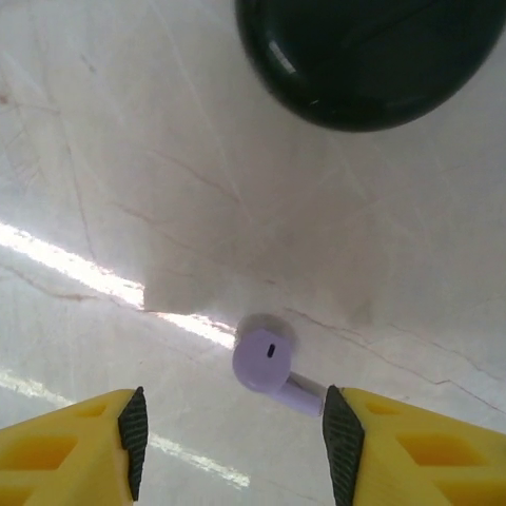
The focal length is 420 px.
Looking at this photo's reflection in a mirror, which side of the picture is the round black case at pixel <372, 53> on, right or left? left
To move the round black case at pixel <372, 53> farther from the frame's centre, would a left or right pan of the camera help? left
